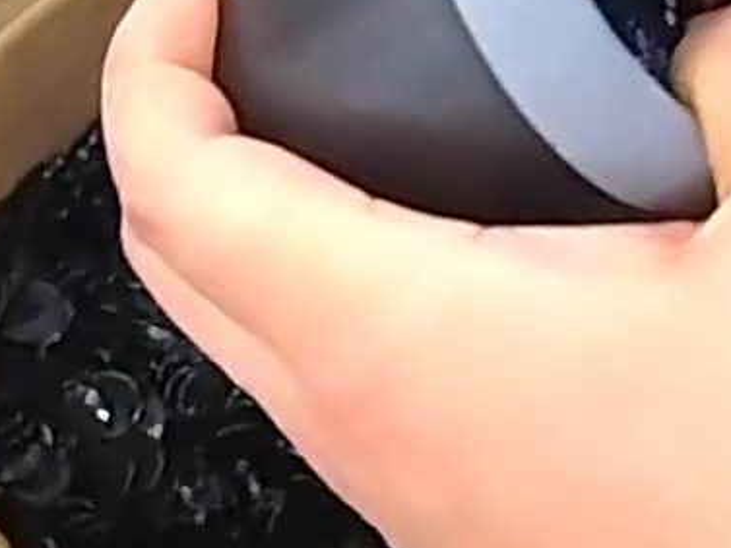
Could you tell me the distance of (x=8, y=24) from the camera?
1.922ft

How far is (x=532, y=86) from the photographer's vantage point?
13.7 centimetres

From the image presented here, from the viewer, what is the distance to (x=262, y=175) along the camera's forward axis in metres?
0.141

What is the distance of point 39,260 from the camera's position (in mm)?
746

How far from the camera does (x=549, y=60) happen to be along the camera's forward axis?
136mm

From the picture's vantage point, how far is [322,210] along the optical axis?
0.448ft

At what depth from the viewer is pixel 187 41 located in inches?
6.12

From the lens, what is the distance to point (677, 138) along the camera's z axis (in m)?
0.139

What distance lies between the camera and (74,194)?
2.506 feet
